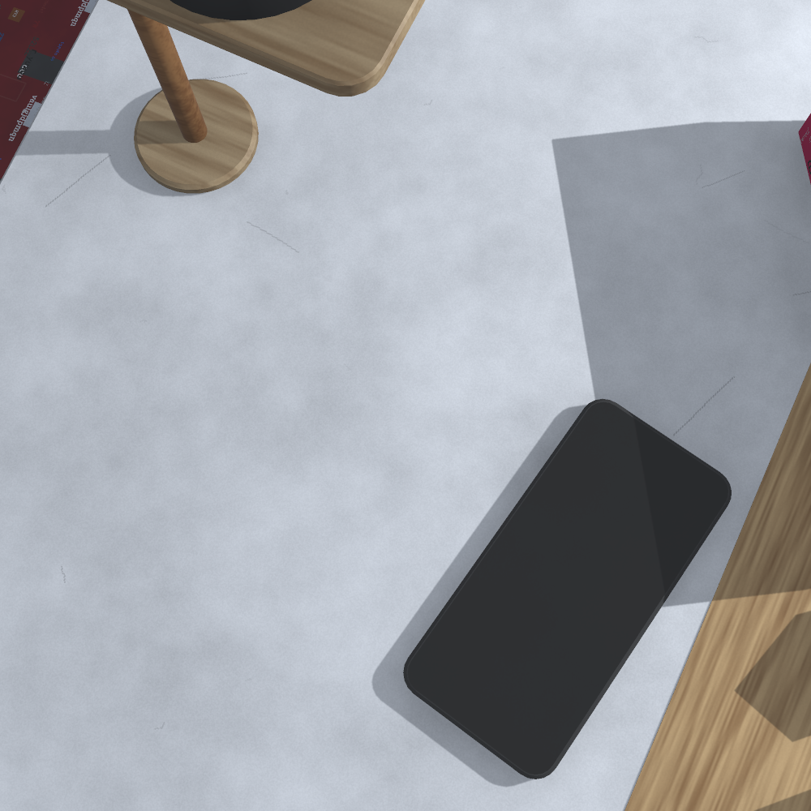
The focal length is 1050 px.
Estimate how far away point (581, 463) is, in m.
0.474
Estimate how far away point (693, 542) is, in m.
0.464
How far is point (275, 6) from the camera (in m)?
0.321
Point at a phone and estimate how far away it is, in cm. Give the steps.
Location: (567, 587)
Edge pixels: (467, 734), (668, 438)
Span in the image = √((668 - 467)² + (734 - 438)²) = 358 px
True span ≈ 15.8 cm
Depth = focal length × true span / span in the image = 1050 × 15.8 / 358 = 46.3 cm
